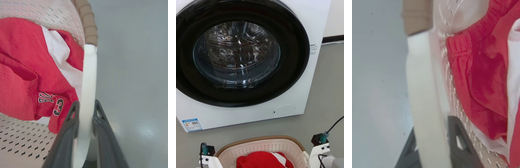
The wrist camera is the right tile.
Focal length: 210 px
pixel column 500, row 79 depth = 15.7 cm
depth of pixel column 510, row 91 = 14.3 cm
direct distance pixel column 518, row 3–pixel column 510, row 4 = 0.6 cm
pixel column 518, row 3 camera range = 14.2 cm
